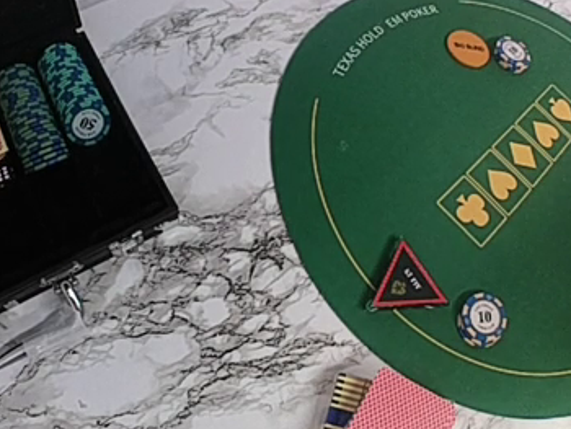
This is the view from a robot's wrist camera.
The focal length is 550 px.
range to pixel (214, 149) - 18.2 in
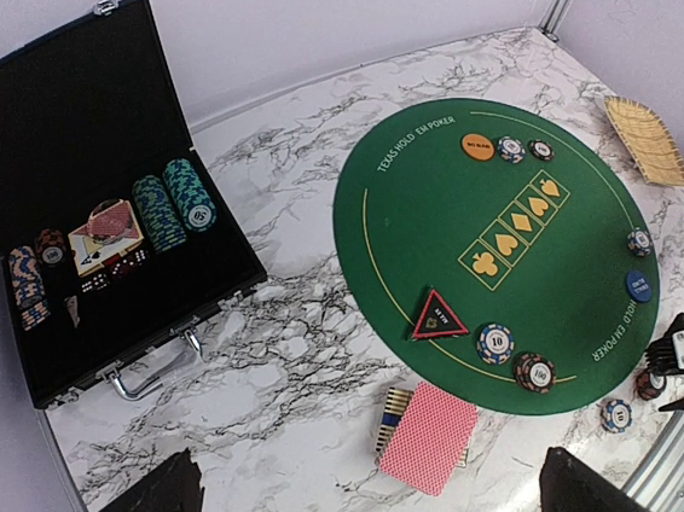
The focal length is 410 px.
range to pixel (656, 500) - 13.0 in
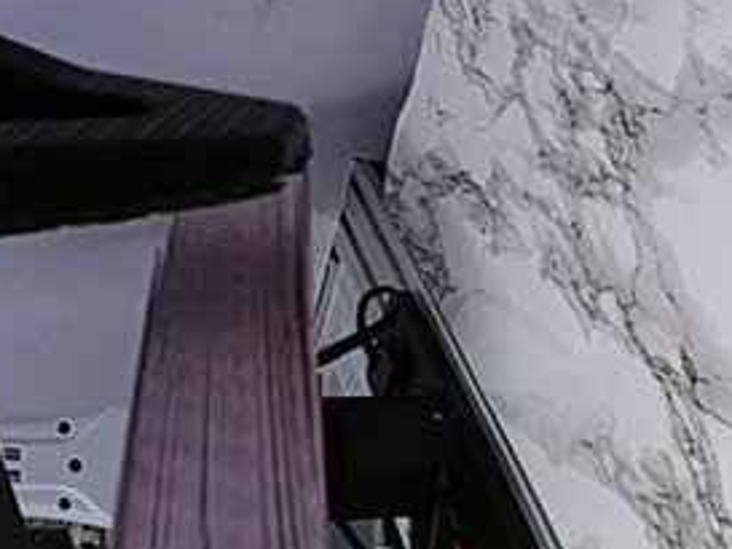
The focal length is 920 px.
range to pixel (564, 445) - 14.6 in
